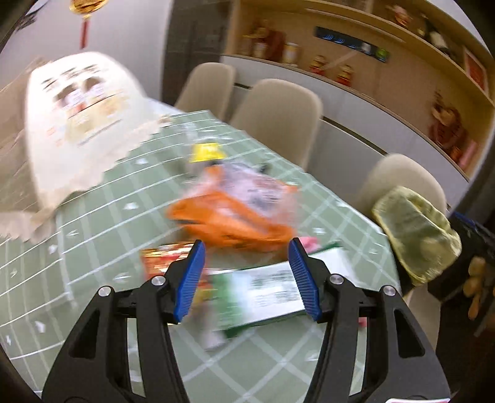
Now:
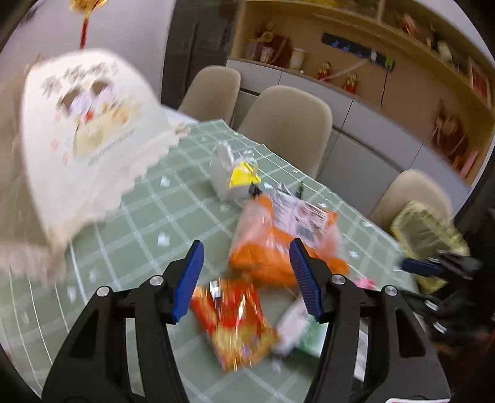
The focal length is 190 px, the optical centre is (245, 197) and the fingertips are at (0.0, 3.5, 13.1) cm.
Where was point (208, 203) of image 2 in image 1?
[177, 179]
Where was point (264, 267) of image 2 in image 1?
[211, 231]
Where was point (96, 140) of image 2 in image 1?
[86, 127]
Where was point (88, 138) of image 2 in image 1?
[79, 126]
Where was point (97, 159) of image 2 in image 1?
[86, 143]
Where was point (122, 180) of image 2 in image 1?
[106, 160]
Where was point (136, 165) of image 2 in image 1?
[120, 148]
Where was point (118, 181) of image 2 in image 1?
[102, 161]
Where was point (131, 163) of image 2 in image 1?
[115, 147]
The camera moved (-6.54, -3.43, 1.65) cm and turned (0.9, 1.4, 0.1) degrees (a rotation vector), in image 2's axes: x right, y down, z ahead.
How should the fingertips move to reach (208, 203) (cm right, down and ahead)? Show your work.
Match in image 1: (177, 179)
Lens distortion: too large to triangulate
Estimated depth ≈ 27.1 cm
Right of the camera = (x - centre x) × depth / focal length = (208 - 245) × 27.1 / 190 = -5.3 cm
Down from the camera = (y - centre y) × depth / focal length = (203 - 197) × 27.1 / 190 = 0.9 cm
Offset = (right, down, depth) - fingertips = (-5.3, 0.9, 27.1) - (0.0, 3.5, 13.1) = (-5.3, -2.6, 14.0) cm
Would the fingertips close on that exact spot? no
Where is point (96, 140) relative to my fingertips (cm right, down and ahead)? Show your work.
Match in image 1: (86, 127)
Lens distortion: too large to triangulate
Estimated depth ≈ 21.1 cm
Right of the camera ≈ -22.4 cm
Down from the camera ≈ -8.6 cm
Offset = (right, down, depth) - fingertips = (-22.4, -8.6, 21.1) - (0.0, 3.5, 13.1) = (-22.4, -12.1, 8.0) cm
Would the fingertips close on that exact spot? no
